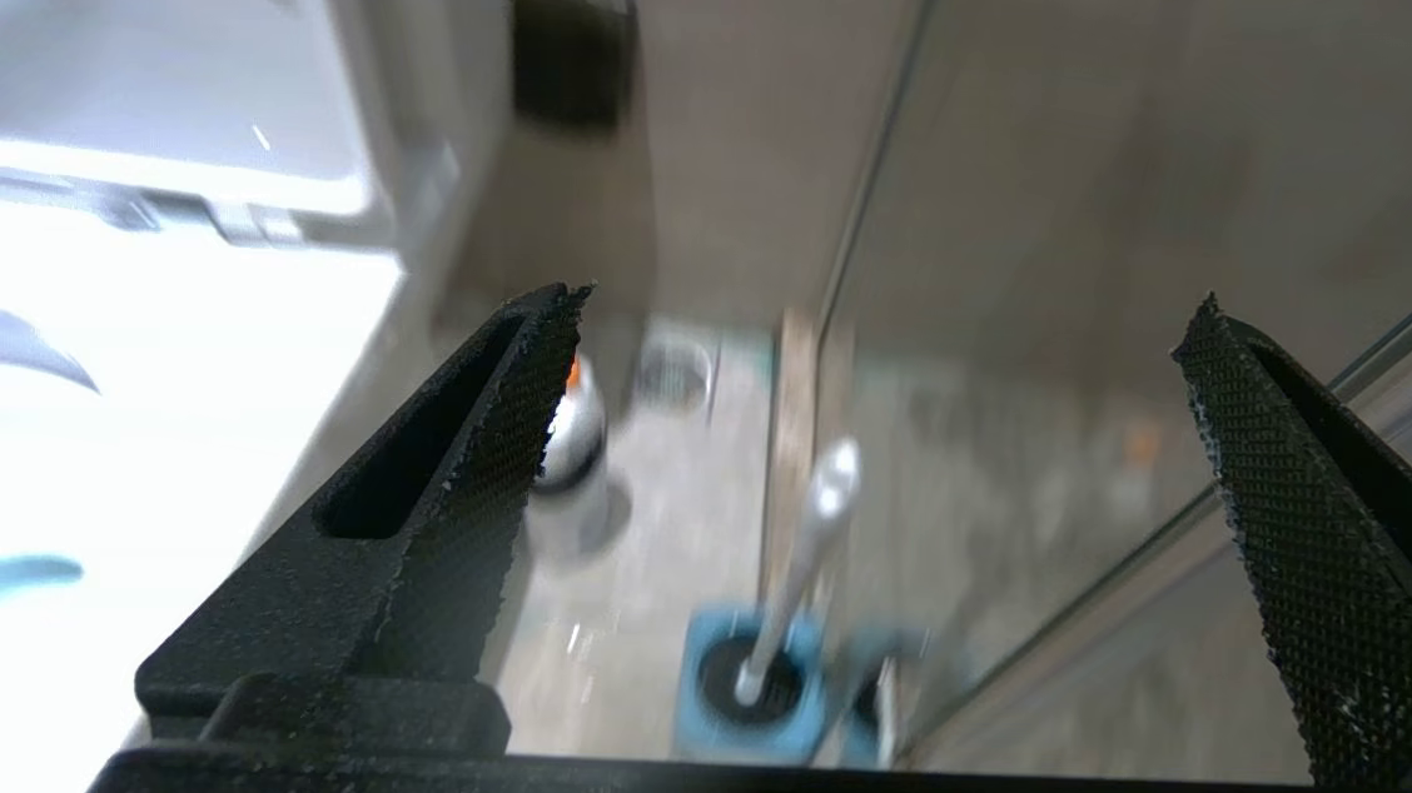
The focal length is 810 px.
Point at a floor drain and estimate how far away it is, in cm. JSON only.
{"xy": [676, 365], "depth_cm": 94.8}
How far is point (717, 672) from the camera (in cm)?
57.0
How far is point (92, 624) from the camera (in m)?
0.452
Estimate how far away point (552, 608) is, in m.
0.745
